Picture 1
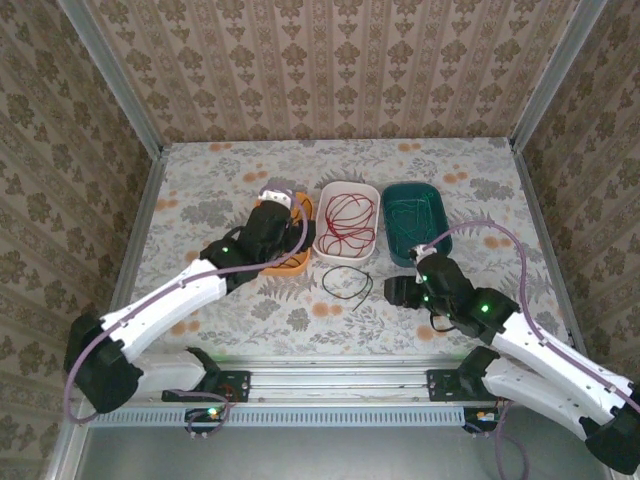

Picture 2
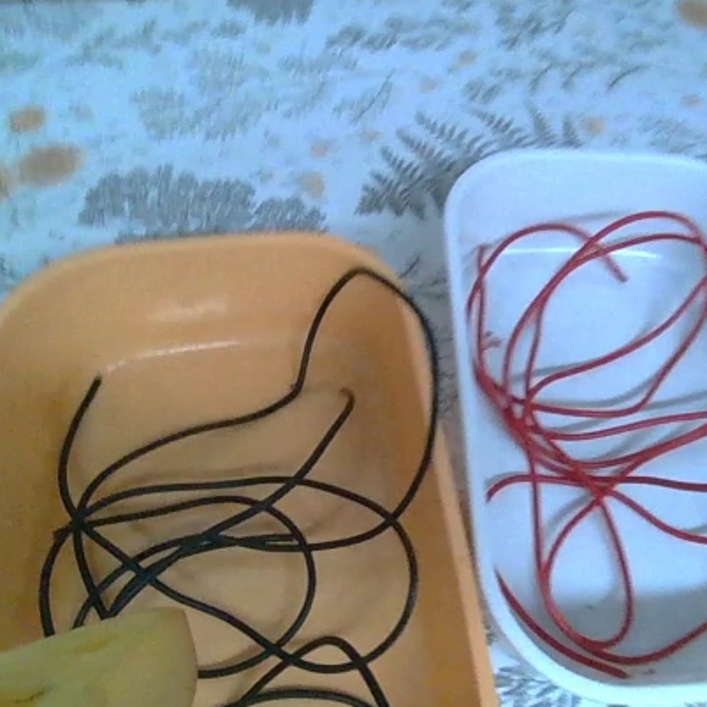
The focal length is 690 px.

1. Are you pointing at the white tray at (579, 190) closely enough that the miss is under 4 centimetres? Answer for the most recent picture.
Nope.
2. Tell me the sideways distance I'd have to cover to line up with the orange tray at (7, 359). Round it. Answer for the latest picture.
17 centimetres left to line up with the orange tray at (7, 359).
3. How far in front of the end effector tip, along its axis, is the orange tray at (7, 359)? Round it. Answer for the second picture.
Estimated 16 centimetres.
